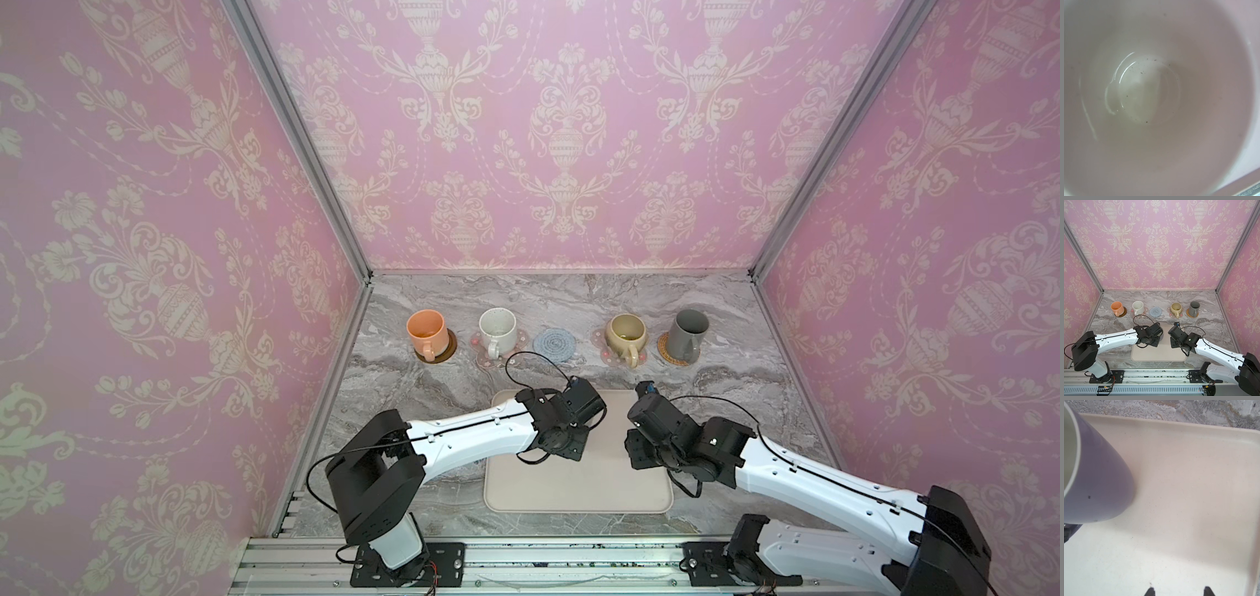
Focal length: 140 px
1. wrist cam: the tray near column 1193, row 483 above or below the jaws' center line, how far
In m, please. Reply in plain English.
Approximately 0.045m up.
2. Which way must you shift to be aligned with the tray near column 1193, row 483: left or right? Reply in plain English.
Going by the photo, right.
